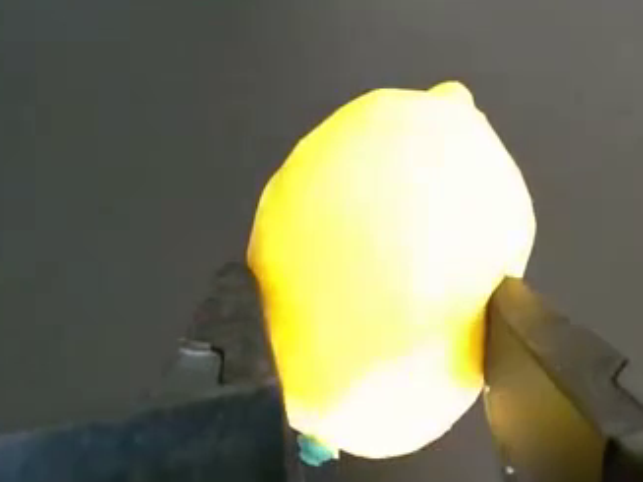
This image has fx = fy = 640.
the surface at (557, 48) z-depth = 21.6 cm
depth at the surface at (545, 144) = 19.7 cm
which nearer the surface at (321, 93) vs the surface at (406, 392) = the surface at (406, 392)
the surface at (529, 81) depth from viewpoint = 20.8 cm
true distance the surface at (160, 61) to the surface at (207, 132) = 3.3 cm
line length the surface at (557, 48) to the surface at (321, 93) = 8.7 cm
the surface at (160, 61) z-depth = 20.4 cm
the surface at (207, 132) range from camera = 19.2 cm
